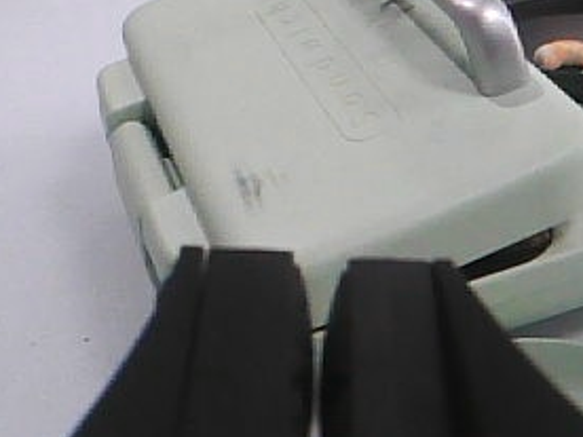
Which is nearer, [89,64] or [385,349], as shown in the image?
[385,349]

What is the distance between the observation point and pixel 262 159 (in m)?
0.443

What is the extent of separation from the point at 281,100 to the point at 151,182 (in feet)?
0.229

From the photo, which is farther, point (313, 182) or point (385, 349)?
point (313, 182)

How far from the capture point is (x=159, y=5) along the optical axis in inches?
22.18

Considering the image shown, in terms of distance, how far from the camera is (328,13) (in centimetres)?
51.9

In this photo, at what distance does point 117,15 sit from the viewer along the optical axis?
80.8 cm

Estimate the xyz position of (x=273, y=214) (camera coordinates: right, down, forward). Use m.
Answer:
(-0.007, -0.002, 0.416)

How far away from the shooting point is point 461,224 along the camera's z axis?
0.408m

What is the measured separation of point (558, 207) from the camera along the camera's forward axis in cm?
42.0

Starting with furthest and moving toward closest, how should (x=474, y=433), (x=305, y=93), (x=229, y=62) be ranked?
(x=229, y=62)
(x=305, y=93)
(x=474, y=433)

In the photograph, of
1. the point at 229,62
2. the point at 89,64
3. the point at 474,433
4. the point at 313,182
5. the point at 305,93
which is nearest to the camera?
the point at 474,433

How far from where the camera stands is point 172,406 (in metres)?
0.086

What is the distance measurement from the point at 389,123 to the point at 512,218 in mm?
67

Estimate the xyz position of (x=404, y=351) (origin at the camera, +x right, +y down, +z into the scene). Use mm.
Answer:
(11, 12, 100)

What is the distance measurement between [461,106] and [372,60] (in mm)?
60

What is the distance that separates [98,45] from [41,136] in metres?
0.126

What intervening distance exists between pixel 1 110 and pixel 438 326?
63.7 centimetres

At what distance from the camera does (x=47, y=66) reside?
749 mm

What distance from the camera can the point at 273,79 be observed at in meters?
0.487

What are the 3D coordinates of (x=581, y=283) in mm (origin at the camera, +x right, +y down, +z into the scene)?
(125, 28, 450)

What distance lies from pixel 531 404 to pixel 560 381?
373mm
